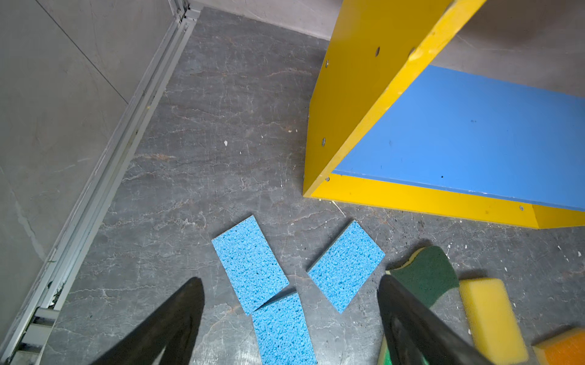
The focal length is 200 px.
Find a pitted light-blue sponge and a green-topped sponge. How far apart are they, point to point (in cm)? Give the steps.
Pitted light-blue sponge: pixel (344, 268), depth ≈ 34.0 cm
Green-topped sponge: pixel (427, 275), depth ≈ 34.7 cm
Offset in the image plane ≈ 14.4 cm
Depth offset = 34.7 − 34.0 = 0.7 cm
Distance = √(offset in the image plane² + depth offset²) = √(14.4² + 0.7²) = 14.4 cm
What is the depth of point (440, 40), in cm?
9.7
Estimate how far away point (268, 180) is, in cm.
38.6
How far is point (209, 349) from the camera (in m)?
0.295
